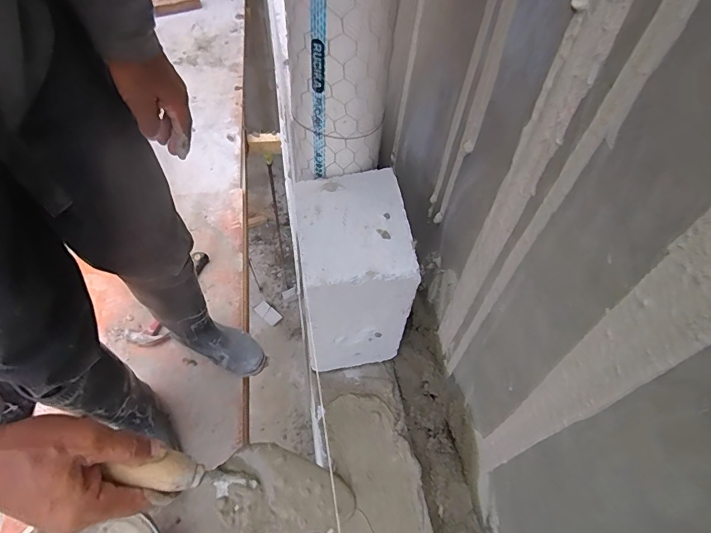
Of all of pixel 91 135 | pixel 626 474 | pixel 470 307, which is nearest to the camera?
pixel 626 474

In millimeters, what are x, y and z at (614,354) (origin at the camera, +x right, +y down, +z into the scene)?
(129, 44, 208)

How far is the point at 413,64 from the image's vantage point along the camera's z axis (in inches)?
18.32

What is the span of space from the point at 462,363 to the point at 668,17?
1.052ft

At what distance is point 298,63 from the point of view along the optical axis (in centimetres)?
33.9

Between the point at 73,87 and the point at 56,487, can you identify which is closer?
the point at 56,487

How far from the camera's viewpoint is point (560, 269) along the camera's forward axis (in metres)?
0.244

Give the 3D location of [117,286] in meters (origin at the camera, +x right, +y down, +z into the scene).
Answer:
(-0.610, 0.051, 1.070)

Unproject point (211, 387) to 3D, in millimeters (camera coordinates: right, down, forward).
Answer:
(-337, 284, 981)

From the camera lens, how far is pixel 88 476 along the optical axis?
0.974 feet

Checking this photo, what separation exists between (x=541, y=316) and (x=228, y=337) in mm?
835

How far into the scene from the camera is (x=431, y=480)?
1.452 feet

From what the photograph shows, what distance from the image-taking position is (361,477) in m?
0.442

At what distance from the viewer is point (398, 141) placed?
541 mm

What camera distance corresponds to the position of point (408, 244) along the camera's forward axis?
1.209 feet

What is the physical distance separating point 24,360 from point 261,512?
359 millimetres

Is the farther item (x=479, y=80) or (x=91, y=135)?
(x=91, y=135)

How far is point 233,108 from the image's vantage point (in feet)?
5.223

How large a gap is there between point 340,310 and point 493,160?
0.598 feet

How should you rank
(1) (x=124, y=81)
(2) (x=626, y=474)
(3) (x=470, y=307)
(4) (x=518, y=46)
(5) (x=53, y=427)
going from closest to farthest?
(2) (x=626, y=474) → (4) (x=518, y=46) → (5) (x=53, y=427) → (3) (x=470, y=307) → (1) (x=124, y=81)

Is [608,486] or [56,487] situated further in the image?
[56,487]

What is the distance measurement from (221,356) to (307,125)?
706 millimetres
